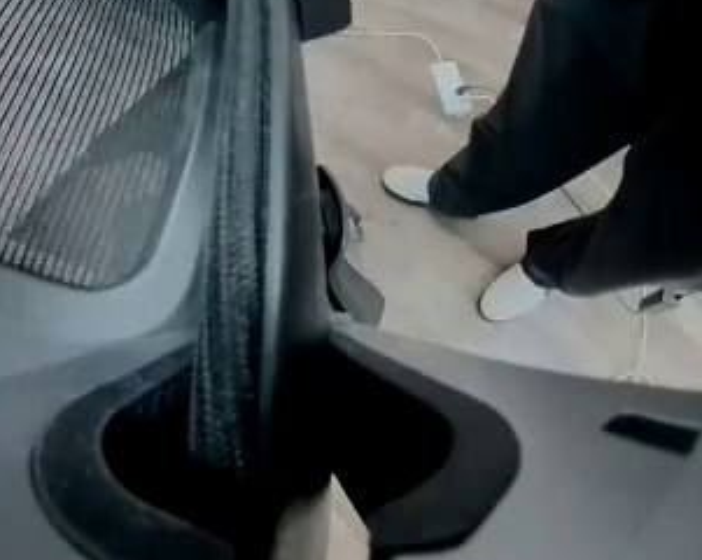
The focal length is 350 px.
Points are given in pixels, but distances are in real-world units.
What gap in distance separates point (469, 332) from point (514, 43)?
107.7cm

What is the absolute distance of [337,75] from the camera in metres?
1.205

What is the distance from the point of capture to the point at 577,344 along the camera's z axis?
0.974 meters

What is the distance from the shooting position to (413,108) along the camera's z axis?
1149 mm

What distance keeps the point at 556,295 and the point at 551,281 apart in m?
0.184

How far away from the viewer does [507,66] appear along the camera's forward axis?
3.707 feet

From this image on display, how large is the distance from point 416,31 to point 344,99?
0.449 m

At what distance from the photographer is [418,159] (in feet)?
3.665

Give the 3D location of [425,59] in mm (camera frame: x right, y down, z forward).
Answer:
(321, -811, 1175)

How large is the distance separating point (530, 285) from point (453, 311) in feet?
0.709

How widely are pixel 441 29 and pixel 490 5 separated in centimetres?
26.9

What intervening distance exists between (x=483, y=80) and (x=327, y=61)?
24.12 inches

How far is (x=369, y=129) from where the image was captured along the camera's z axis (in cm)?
115.2

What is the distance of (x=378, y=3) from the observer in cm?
124.9

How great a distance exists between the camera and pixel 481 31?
45.83 inches

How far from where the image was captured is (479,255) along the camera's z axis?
1053 mm

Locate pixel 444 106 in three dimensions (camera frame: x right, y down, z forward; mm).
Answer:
(345, -576, 1121)

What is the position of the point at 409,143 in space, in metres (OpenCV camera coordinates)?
(0.209, -0.444, 1.130)
